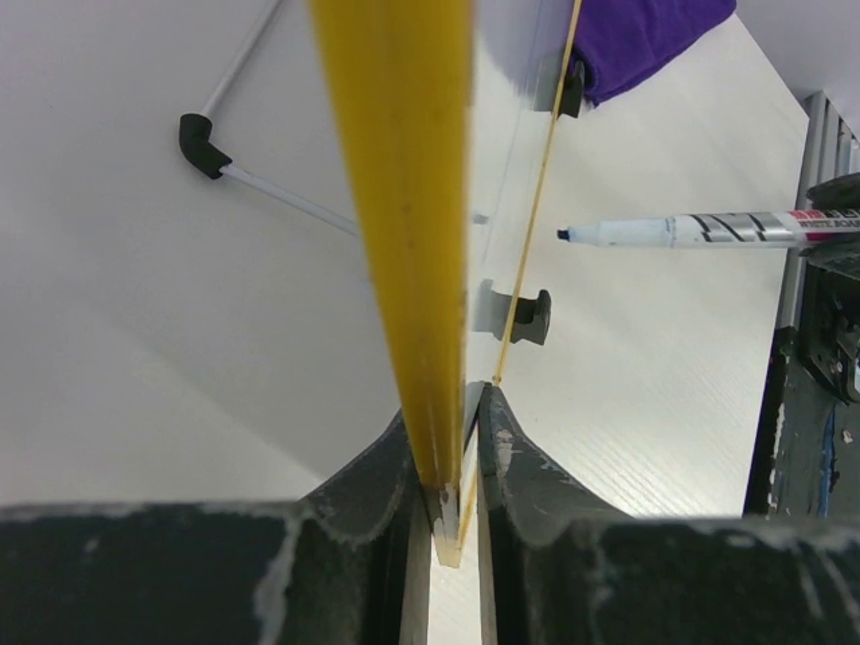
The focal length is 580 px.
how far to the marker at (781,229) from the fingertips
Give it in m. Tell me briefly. I estimate 0.098 m.
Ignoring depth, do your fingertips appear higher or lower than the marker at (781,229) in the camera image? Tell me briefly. The fingertips are lower in the camera image.
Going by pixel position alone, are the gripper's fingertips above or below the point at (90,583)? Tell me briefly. In the picture, the gripper's fingertips are above the point at (90,583).
